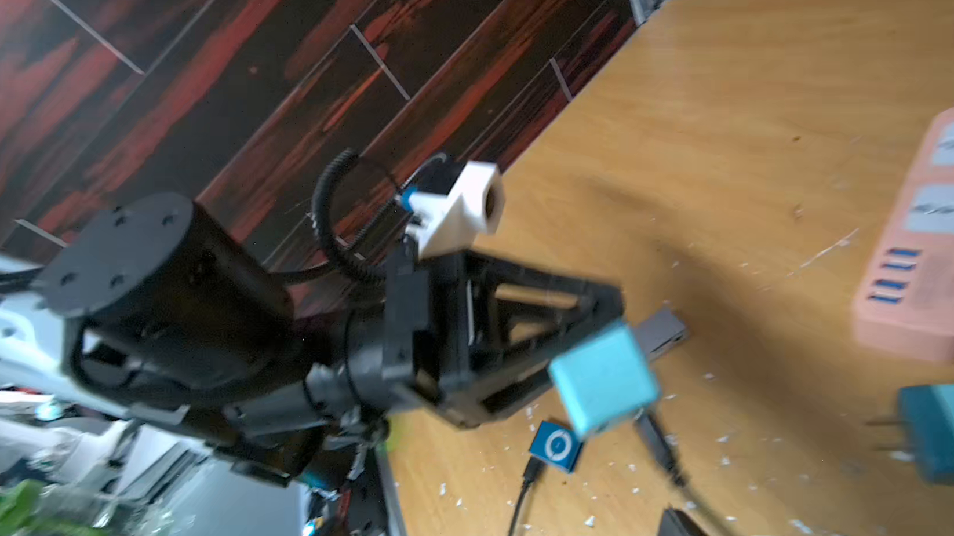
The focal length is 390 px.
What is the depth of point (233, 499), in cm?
59.5
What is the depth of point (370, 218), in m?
0.661
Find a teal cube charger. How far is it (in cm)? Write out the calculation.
Pixel: (603, 378)
Opposite edges: (561, 400), (646, 359)
Apparent size = √((646 - 561)² + (400 - 359)²) = 94 px
True size ≈ 3.5 cm
Distance from the camera = focal length · true size / apparent size = 390 · 3.5 / 94 = 14.5 cm
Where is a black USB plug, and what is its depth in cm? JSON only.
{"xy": [654, 444], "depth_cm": 28.2}
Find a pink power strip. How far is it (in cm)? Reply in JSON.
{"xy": [950, 234], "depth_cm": 21.8}
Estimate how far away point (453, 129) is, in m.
0.650
